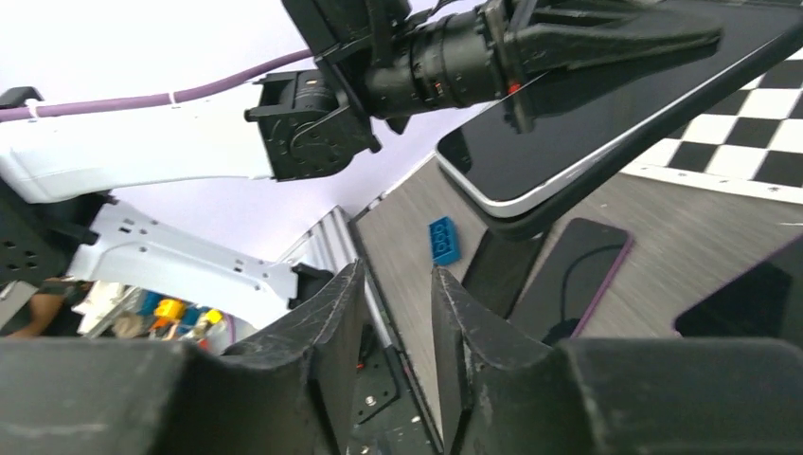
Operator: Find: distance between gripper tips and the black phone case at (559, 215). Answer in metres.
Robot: 0.068
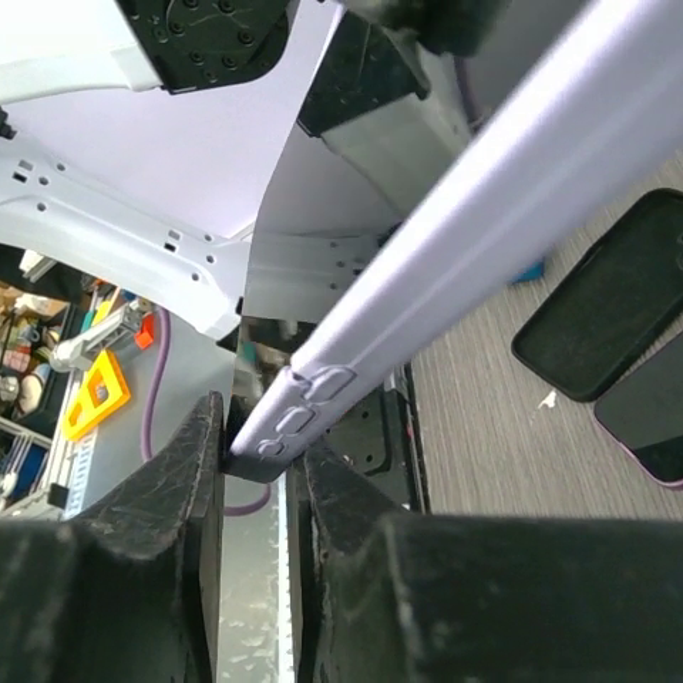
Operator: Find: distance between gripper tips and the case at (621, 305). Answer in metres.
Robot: 0.347
